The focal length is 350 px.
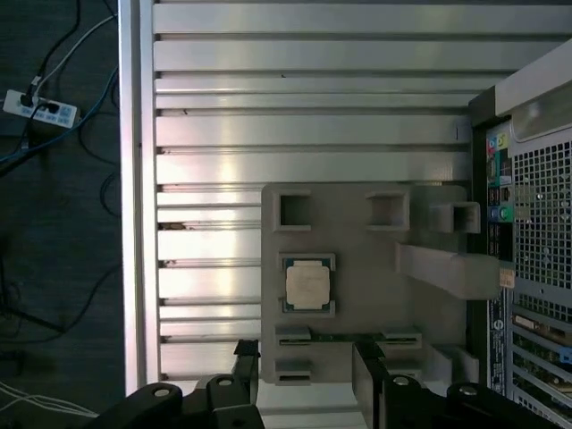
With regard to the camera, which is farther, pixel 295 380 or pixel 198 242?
pixel 198 242

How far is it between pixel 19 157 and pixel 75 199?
0.678 ft

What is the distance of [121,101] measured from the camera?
367mm

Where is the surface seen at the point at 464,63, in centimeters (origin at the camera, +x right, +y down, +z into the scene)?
(19.2, -16.7, 37.7)

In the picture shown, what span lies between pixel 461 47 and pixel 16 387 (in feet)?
5.17

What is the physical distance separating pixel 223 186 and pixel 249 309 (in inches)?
5.23

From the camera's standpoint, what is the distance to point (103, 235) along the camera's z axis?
46.82 inches

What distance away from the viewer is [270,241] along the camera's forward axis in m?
0.37

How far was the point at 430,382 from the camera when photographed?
1.203ft

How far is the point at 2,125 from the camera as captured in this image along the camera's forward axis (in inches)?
45.23

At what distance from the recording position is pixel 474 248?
0.36 metres

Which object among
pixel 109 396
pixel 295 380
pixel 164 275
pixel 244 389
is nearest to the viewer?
pixel 244 389

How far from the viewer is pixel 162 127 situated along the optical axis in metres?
0.37

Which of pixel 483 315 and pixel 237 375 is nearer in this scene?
pixel 237 375

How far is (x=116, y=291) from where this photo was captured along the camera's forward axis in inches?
46.92

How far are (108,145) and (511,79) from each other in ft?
3.93

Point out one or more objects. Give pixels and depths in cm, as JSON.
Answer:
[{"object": "silver-topped square cpu", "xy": [309, 287], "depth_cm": 35.3}]

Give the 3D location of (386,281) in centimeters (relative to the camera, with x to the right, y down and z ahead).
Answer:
(10.6, 6.6, 37.1)
